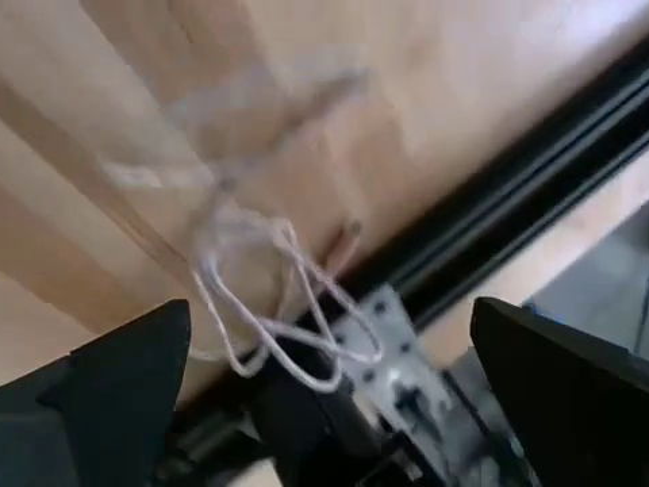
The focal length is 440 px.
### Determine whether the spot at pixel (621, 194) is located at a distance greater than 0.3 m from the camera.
Yes

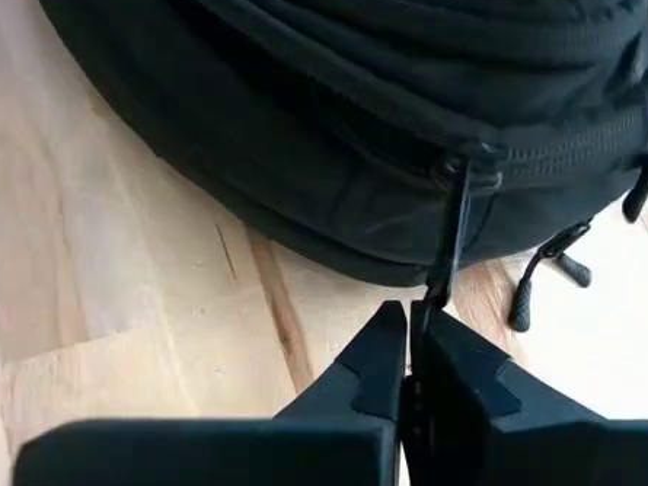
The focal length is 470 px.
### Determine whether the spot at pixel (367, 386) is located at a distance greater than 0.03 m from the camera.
Yes

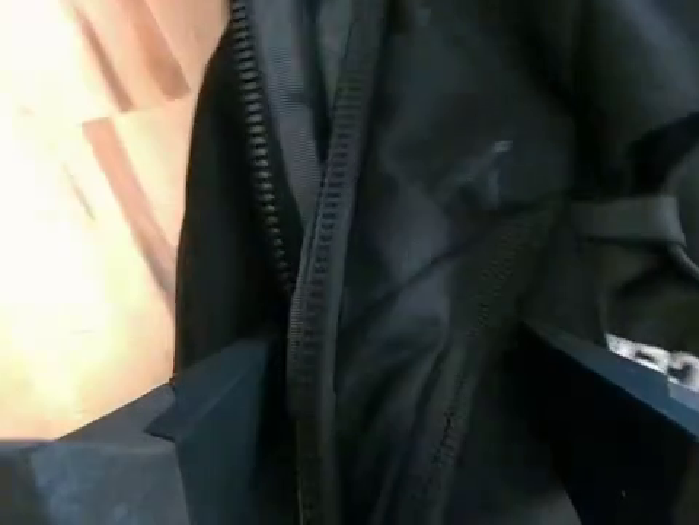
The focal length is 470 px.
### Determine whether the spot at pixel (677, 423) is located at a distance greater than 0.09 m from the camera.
No

